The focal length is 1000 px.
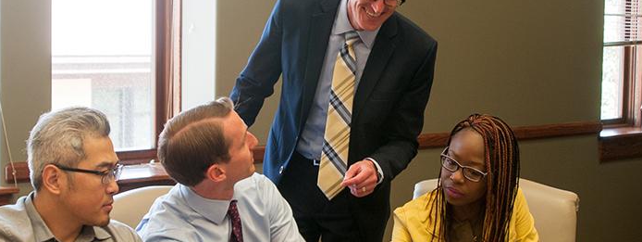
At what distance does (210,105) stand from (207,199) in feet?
0.73

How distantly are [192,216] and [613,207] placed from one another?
4052 millimetres

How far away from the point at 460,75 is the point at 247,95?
2142 mm

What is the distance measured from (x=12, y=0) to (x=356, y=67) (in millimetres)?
1320

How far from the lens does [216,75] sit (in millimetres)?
3847

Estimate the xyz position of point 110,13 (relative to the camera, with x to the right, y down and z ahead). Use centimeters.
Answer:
(-81, -41, 386)

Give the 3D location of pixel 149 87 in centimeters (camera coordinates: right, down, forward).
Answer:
(-68, -13, 400)

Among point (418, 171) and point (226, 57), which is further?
point (418, 171)

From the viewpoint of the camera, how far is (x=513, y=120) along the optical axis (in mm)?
5088

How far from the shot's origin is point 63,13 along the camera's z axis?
373 cm

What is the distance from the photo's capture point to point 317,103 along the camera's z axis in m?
2.78

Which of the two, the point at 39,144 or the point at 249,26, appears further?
the point at 249,26

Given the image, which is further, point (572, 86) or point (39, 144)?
point (572, 86)

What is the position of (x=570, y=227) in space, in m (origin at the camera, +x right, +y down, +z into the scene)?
(0.69, 0.29, 2.74)

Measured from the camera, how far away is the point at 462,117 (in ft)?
15.8

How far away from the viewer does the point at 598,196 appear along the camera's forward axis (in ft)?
18.5

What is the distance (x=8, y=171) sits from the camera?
3440 mm

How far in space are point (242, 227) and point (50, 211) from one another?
47cm

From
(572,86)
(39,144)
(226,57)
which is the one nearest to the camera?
(39,144)

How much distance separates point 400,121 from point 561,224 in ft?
1.75

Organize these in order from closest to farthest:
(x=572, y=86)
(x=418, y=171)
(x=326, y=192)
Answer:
(x=326, y=192) → (x=418, y=171) → (x=572, y=86)

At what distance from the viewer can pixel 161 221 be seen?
217 cm

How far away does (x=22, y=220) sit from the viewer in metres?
1.97
